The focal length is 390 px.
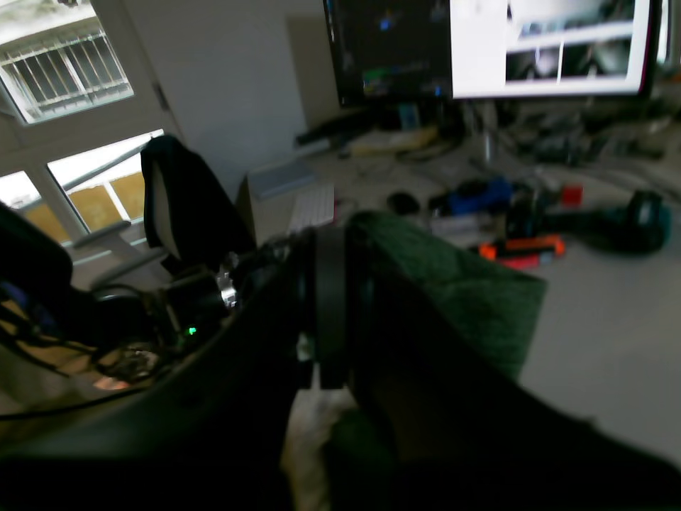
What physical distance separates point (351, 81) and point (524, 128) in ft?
1.494

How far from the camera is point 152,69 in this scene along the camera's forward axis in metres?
1.251

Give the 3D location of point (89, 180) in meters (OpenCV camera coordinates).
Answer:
(-0.934, -0.279, 1.441)

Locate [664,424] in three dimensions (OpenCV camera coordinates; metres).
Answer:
(0.272, 0.141, 0.322)

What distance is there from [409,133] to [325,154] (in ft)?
0.831

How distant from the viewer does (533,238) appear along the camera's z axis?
0.559m

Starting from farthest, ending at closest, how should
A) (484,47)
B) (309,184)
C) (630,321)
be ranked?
1. (309,184)
2. (484,47)
3. (630,321)

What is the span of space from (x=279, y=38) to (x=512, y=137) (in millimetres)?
764

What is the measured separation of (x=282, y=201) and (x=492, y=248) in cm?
56.0

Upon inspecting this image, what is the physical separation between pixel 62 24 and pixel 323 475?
1548 mm

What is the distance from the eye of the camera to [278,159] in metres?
1.289

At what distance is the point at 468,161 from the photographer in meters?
0.874

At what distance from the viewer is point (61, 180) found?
1.431 meters

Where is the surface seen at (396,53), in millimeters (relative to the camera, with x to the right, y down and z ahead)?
(129, -461, 887)

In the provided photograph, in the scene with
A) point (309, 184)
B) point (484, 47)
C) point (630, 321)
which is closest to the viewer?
point (630, 321)

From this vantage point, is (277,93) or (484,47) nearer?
(484,47)

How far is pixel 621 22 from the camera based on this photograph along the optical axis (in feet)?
1.704

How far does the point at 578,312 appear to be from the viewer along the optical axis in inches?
17.43

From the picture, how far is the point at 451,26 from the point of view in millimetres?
738

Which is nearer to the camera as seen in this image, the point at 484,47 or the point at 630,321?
the point at 630,321

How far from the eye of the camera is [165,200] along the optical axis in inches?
34.44

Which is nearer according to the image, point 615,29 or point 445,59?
point 615,29

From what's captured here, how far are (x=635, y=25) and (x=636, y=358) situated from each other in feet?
1.430
